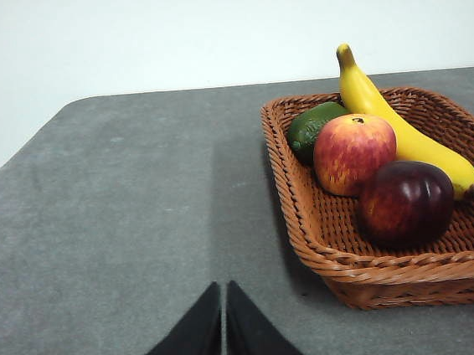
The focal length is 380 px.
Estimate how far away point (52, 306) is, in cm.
27.9
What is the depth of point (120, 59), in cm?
67.6
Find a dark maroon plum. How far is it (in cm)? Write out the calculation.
Position in the image: (405, 204)
Edges: (405, 161), (405, 248)
Apparent span = 248 - 161 = 87 px
Real span ~ 6.2 cm
Distance = focal length * real span / apparent span = 380 * 6.2 / 87 = 27.1 cm
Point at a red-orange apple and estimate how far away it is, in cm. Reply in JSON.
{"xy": [353, 154], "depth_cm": 31.5}
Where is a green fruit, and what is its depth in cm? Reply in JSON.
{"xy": [312, 127], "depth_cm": 37.8}
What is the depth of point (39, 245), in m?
0.339
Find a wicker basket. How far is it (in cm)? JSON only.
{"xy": [343, 269], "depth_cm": 20.7}
